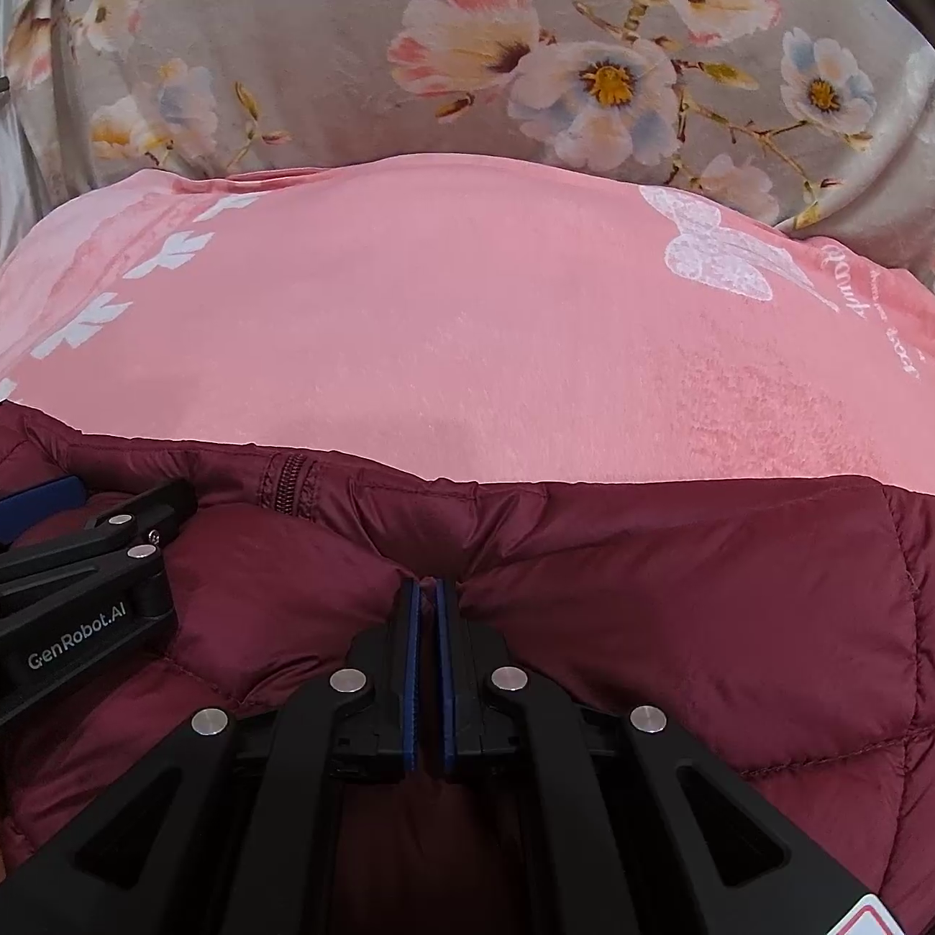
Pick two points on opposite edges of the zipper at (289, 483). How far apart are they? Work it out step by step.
Real size ~ 2.0 cm
Edges: (282, 513), (297, 452)
Size in pixels = sqrt((297 - 282)**2 + (513 - 452)**2) = 63 px
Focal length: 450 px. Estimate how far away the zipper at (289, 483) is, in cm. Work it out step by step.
Distance from the camera = focal length * real size / size in pixels = 450 * 2.0 / 63 = 14.3 cm
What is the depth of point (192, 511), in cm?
13.5
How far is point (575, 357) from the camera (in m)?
0.221
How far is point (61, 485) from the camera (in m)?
0.139
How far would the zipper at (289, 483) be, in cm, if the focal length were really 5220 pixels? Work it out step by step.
Distance from the camera = focal length * real size / size in pixels = 5220 * 2.0 / 63 = 165.7 cm
